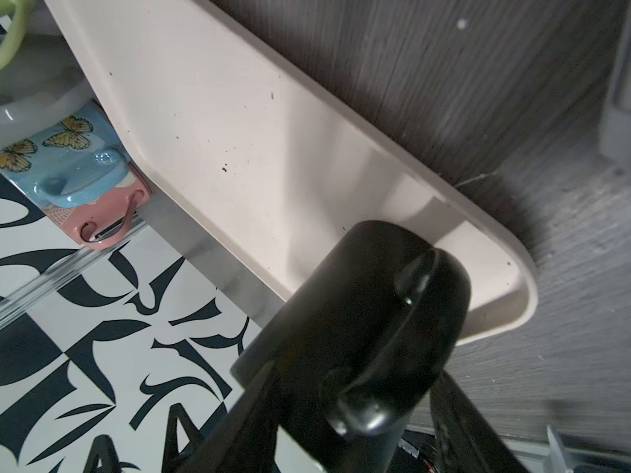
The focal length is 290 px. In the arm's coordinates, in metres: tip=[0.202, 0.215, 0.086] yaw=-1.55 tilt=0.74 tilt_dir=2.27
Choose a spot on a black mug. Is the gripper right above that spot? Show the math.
Black mug: pixel (357, 342)
Where the gripper would land: (452, 231)
Offset right in the image ≈ -0.010 m
Offset up in the image ≈ -0.014 m
Image right, in the arm's axes = (cos(yaw), sin(yaw)) = (cos(-1.55), sin(-1.55)) = (0.021, -1.000)
Image up, in the arm's axes = (-sin(yaw), cos(yaw)) = (1.000, 0.021)
Move = offset right × image right + offset up × image up = -0.010 × (0.021, -1.000) + (-0.014) × (1.000, 0.021) = (-0.014, 0.010) m
New position = tip + move = (0.202, 0.215) + (-0.014, 0.010) = (0.188, 0.225) m
Distance to move = √((-0.014)² + 0.010²) = 0.017 m
Lined up (within 0.02 m)? 0.017 < 0.02, so yes
